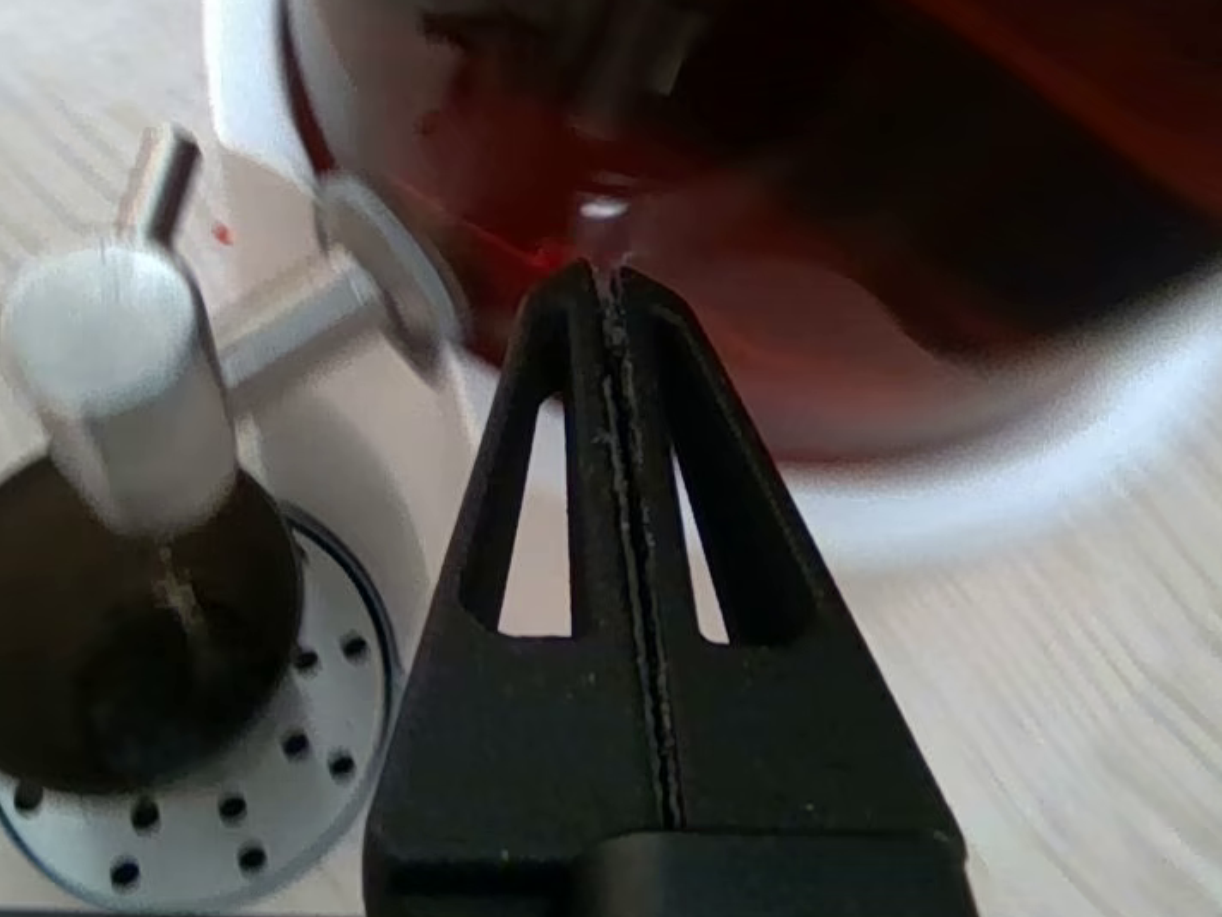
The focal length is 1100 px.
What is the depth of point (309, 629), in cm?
33.0
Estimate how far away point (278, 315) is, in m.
0.176
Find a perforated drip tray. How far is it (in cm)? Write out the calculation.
Pixel: (186, 847)
Opposite edges: (67, 888), (385, 619)
Size in pixels = √((385 - 67)² + (888 - 619)²) = 417 px
True size ≈ 11.1 cm
Depth = focal length × true size / size in pixels = 1100 × 11.1 / 417 = 29.3 cm
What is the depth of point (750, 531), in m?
0.096
